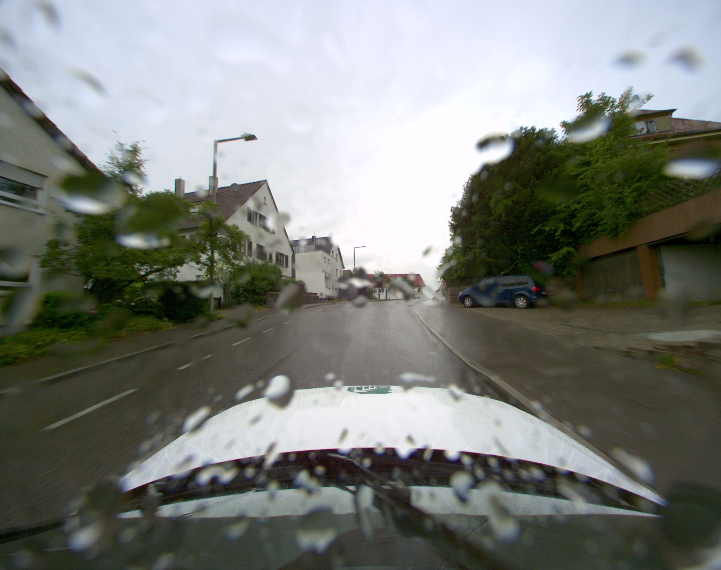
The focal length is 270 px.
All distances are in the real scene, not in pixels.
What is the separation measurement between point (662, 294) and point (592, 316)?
3.17 m

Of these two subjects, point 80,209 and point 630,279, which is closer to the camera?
point 80,209

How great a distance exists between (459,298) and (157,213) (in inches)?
552

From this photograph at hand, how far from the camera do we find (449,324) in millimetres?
9585

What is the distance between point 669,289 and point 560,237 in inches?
176

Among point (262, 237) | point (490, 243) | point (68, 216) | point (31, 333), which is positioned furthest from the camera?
point (262, 237)

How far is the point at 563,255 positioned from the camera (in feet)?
42.4

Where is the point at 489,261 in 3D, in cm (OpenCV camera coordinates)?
(673, -116, 1462)

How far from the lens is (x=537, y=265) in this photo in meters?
13.9

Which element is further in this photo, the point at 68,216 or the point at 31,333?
the point at 68,216

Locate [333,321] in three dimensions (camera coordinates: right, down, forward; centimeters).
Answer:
(-132, 152, 1096)

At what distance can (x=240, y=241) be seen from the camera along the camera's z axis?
445 inches

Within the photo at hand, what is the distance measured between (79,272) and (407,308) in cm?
1454

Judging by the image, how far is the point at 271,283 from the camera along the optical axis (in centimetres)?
1829

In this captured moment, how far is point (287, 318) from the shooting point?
474 inches

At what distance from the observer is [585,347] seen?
5277mm

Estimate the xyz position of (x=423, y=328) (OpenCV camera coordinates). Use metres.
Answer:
(1.96, 1.51, 9.13)

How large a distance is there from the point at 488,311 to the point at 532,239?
495cm

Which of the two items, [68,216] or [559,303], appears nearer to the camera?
[68,216]

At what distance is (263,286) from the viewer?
56.8ft

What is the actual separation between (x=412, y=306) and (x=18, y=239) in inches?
672

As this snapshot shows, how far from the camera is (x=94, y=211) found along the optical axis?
8578 millimetres

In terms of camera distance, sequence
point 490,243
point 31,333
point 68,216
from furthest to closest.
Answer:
point 490,243
point 68,216
point 31,333
